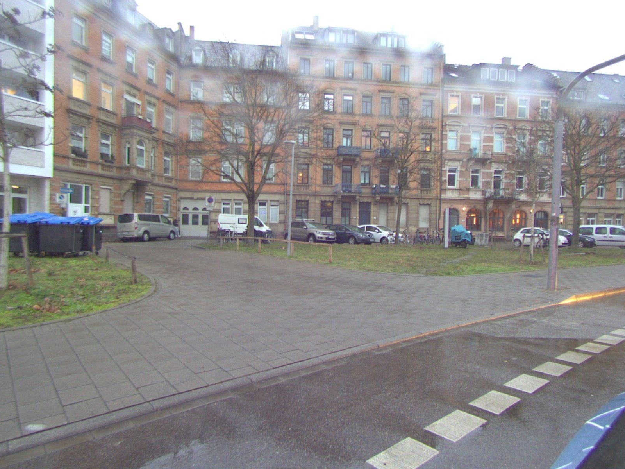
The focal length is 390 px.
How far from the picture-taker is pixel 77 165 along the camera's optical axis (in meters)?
25.5

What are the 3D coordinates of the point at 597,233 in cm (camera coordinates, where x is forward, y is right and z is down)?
(3127, 2182, -9)

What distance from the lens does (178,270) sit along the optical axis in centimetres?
1105

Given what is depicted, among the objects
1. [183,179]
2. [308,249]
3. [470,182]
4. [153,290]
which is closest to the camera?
[153,290]

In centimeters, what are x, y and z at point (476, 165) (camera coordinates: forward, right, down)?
(4140, 1697, -687)

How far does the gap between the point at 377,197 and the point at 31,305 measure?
34832 millimetres

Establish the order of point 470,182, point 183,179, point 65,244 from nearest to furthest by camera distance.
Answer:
point 65,244, point 183,179, point 470,182

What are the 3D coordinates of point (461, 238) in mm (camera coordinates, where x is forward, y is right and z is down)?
(24676, 9203, 215)

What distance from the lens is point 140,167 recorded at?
29.6 meters

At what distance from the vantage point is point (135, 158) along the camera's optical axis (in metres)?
29.1

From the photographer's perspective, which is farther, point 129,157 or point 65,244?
point 129,157

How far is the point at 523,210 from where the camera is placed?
48.9 m

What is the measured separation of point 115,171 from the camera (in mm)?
28662

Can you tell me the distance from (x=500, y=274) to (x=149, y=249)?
15108 mm

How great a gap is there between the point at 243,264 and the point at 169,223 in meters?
18.5

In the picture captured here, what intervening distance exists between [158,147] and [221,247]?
16.9 meters

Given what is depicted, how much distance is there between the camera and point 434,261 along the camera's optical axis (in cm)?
1594

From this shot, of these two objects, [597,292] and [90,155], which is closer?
[597,292]

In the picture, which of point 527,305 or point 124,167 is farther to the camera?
point 124,167

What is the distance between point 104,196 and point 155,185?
5.63m

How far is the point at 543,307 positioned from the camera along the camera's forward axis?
826 cm

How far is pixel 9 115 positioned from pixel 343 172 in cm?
3806

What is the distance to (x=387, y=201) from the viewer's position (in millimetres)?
39780
